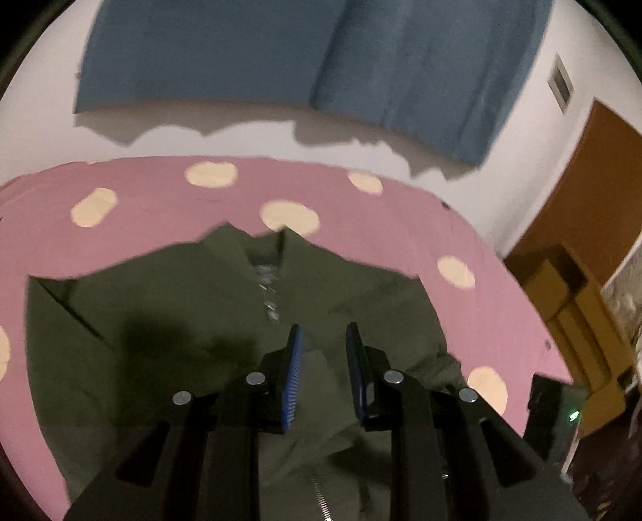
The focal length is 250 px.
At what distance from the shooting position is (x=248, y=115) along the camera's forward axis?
1.820ft

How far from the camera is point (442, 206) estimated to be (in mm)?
644

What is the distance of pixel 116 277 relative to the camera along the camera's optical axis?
223mm

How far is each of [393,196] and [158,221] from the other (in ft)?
1.629

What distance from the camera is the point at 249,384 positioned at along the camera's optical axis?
0.073 metres

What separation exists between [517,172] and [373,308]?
1420 mm

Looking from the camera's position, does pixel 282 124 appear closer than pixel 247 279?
No

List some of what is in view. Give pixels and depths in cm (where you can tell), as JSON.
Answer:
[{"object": "brown wooden door", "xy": [593, 168]}, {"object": "blue cloth curtain", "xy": [322, 68], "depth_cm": 46.9}]

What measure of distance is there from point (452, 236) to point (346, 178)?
0.282m

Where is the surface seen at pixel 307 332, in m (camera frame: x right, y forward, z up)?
(-0.019, 0.268, -0.070)

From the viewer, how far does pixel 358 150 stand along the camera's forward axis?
739mm

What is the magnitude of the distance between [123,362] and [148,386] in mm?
37

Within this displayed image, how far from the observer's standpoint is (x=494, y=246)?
1499 mm

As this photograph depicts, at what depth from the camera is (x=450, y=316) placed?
346mm

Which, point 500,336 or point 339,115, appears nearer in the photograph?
point 500,336

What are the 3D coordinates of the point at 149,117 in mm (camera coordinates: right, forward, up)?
(-476, 443, 415)

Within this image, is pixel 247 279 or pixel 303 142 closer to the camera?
pixel 247 279

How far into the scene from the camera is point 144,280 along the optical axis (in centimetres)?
23.8
